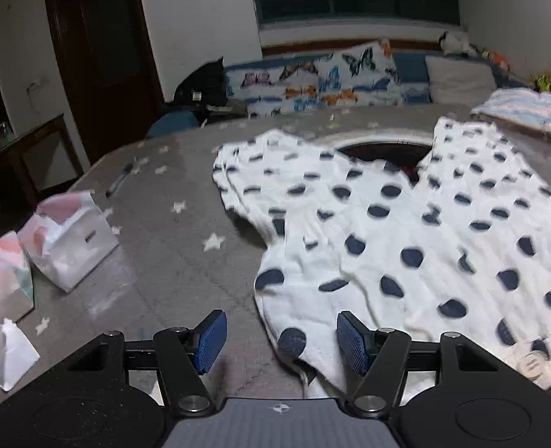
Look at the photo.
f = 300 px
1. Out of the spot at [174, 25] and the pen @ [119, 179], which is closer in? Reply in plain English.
The pen @ [119, 179], I think.
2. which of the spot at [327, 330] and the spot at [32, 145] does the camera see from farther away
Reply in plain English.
The spot at [32, 145], by depth.
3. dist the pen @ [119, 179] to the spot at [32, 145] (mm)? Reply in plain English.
My estimate is 2055 millimetres.
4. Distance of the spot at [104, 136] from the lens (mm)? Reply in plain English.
2305 millimetres from the camera.
